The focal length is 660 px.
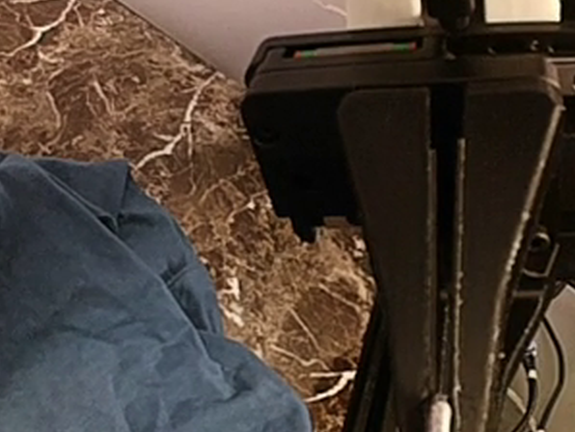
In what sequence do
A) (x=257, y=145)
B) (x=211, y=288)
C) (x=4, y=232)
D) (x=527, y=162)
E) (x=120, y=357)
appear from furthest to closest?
(x=211, y=288) → (x=120, y=357) → (x=4, y=232) → (x=257, y=145) → (x=527, y=162)

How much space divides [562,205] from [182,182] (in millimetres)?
406

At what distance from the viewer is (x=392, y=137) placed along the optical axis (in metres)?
0.131

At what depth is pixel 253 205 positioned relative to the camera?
1.845ft

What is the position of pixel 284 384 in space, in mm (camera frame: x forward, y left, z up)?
(379, 3, -98)

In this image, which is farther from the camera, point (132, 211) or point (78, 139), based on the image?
point (78, 139)

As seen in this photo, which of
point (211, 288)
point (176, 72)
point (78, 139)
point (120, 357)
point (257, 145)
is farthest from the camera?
point (176, 72)

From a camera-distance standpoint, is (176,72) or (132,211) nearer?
(132,211)

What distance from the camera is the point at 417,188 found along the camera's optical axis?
4.92 inches

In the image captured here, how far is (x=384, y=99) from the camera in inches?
5.35

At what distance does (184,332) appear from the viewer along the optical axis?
38.2cm

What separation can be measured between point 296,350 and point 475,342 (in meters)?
0.371

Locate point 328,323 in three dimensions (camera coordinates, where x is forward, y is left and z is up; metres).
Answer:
(0.511, -0.031, -0.083)

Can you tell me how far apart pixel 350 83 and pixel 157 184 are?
392mm

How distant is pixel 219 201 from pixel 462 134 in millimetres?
423

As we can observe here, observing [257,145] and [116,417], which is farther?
[116,417]

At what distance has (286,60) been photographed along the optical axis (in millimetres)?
158

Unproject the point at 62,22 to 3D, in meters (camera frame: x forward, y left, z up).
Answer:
(0.592, 0.219, 0.180)

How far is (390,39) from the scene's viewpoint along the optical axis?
0.154 metres

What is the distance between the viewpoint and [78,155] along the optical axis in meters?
0.493

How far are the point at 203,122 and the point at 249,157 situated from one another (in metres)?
0.054

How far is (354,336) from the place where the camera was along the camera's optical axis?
514 mm

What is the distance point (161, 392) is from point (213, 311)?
89mm
